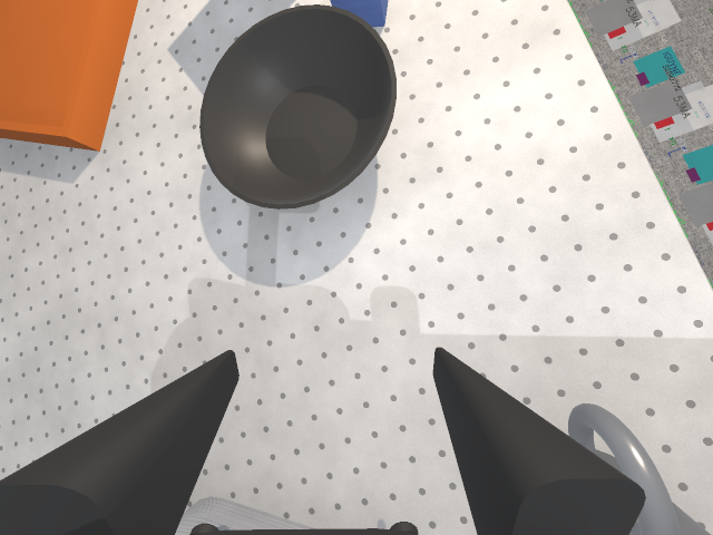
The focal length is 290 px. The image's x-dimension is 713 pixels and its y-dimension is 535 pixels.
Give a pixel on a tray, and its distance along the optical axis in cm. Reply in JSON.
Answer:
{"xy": [51, 67], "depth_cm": 28.6}

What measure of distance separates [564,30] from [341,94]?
145 millimetres

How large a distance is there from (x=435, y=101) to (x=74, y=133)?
11.55 inches

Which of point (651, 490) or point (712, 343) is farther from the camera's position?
point (712, 343)

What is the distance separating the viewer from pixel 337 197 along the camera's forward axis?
20.8cm

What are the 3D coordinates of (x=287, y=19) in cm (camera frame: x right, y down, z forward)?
(-4.5, -16.3, 19.2)

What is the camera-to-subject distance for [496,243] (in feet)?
0.59

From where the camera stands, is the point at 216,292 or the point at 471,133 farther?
the point at 216,292

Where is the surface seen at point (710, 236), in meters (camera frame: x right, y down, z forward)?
(0.879, -0.076, 0.728)

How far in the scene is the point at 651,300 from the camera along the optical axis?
160mm

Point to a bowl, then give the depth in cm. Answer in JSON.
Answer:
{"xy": [298, 106], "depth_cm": 21.7}

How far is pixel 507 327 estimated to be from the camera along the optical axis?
0.17 m

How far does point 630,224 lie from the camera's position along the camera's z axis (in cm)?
16.5

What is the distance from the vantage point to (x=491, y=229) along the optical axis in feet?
0.60

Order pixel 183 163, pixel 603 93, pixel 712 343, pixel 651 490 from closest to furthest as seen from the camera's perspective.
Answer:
pixel 651 490
pixel 712 343
pixel 603 93
pixel 183 163

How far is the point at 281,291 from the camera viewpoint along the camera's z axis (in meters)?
0.21

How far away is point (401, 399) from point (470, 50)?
0.765ft

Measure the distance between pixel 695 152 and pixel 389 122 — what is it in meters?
1.05

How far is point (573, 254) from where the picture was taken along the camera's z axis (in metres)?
0.17
